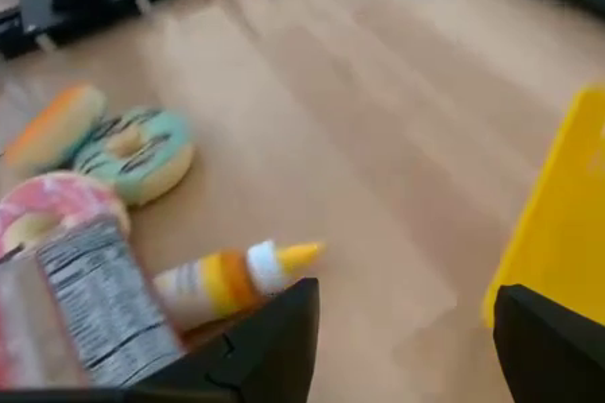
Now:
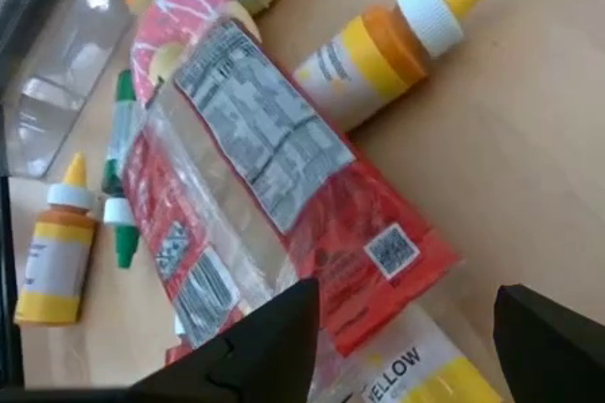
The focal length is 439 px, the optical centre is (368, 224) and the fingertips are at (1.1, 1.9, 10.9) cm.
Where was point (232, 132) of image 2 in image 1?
[82, 319]
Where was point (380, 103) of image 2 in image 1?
[216, 317]
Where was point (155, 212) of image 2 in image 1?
out of view
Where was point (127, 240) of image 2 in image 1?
out of view
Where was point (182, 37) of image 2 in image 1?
[56, 214]
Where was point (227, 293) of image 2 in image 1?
out of view
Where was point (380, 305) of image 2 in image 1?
out of view
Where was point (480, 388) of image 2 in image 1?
out of view
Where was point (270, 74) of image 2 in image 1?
[135, 278]
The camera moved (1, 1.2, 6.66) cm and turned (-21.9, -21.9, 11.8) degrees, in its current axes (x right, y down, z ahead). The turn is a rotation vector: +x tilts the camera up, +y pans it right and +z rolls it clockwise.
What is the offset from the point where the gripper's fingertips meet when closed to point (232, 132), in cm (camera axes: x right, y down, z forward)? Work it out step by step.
In image 1: (82, 319)
Lens distortion: small
Without the rotation = (82, 319) rotated by (21.9, 21.9, -11.8) degrees = (290, 179)
Parallax in x = 290 - 232 = 58 px
Pixels from centre = 290 - 368 = -78 px
Depth = (focal length * move right - pixels from centre * move ahead) / parallax = (439 * 1 - (-78) * 6.66) / 58 = (439 - (-519.48)) / 58 = 958.48 / 58 = 16.5 cm
Right of the camera = (x - centre x) * depth / focal length = (232 - 368) * 16.5 / 439 = -5.1 cm
Down from the camera = (y - centre y) * depth / focal length = (132 - 224) * 16.5 / 439 = -3.5 cm
From the fingertips = (right, down, depth) - fingertips = (-5.1, -3.5, 16.5) - (1.1, 1.9, 10.9) = (-6.2, -5.4, 5.6) cm
Would the fingertips close on that exact spot? no
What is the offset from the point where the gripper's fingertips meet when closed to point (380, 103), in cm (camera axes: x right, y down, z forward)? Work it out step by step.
In image 1: (216, 317)
Lens distortion: small
Without the rotation = (216, 317) rotated by (21.9, 21.9, -11.8) degrees = (395, 156)
Parallax in y = 156 - 103 = 53 px
Pixels from centre = 156 - 224 = -68 px
Depth = (focal length * move down - pixels from centre * move ahead) / parallax = (439 * 1.2 - (-68) * 6.66) / 53 = (526.8 - (-452.88)) / 53 = 979.68 / 53 = 18.5 cm
Right of the camera = (x - centre x) * depth / focal length = (380 - 368) * 18.5 / 439 = 0.5 cm
Down from the camera = (y - centre y) * depth / focal length = (103 - 224) * 18.5 / 439 = -5.1 cm
From the fingertips = (right, down, depth) - fingertips = (0.5, -5.1, 18.5) - (1.1, 1.9, 10.9) = (-0.6, -7.0, 7.6) cm
Would the fingertips close on that exact spot? no
